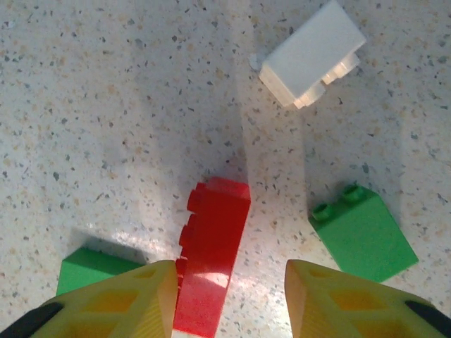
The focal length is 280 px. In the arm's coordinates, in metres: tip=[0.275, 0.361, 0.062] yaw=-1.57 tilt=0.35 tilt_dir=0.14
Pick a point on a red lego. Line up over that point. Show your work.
Red lego: at (218, 203)
Spot straight below the gripper: (232, 253)
Error right in the picture ≈ -0.005 m
Error up in the picture ≈ 0.021 m
Picture right, in the arm's axes = (cos(yaw), sin(yaw)) = (cos(-1.57), sin(-1.57)) = (0.001, -1.000)
Picture up, in the arm's axes = (-sin(yaw), cos(yaw)) = (1.000, 0.001)
Move = error right × picture right + error up × picture up = -0.005 × (0.001, -1.000) + 0.021 × (1.000, 0.001) = (0.021, 0.005) m
New position = tip + move = (0.275, 0.361) + (0.021, 0.005) = (0.296, 0.366) m
Length of the move = √(0.021² + 0.005²) = 0.022 m
Lined up before moving (within 0.02 m)? 0.022 ≥ 0.02, so no
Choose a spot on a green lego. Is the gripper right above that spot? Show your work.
Green lego: at (359, 232)
Spot straight below the gripper: (232, 253)
Error right in the picture ≈ 0.056 m
Error up in the picture ≈ 0.005 m
Picture right, in the arm's axes = (cos(yaw), sin(yaw)) = (cos(-1.57), sin(-1.57)) = (0.001, -1.000)
Picture up, in the arm's axes = (-sin(yaw), cos(yaw)) = (1.000, 0.001)
Move = error right × picture right + error up × picture up = 0.056 × (0.001, -1.000) + 0.005 × (1.000, 0.001) = (0.005, -0.056) m
New position = tip + move = (0.275, 0.361) + (0.005, -0.056) = (0.280, 0.305) m
Length of the move = √(0.005² + (-0.056)²) = 0.056 m
Lined up (within 0.02 m)? 0.056 ≥ 0.02, so no
